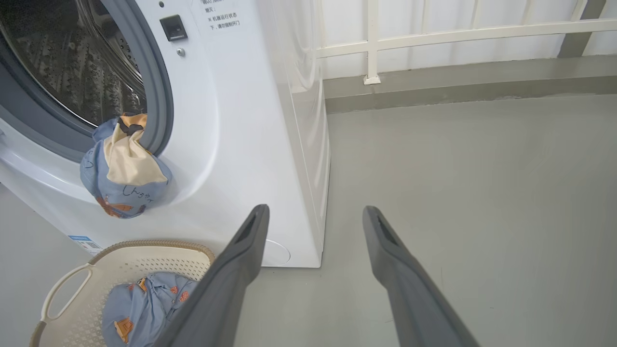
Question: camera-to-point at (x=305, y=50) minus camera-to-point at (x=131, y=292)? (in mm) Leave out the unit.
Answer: -81

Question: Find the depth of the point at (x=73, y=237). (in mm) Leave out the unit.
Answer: 520

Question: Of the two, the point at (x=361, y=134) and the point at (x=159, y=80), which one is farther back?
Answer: point at (x=361, y=134)

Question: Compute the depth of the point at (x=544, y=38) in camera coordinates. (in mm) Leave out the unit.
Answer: 869

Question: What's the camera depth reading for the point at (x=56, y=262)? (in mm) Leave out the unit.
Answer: 635

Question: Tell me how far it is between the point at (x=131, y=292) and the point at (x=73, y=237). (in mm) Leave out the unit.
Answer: 213

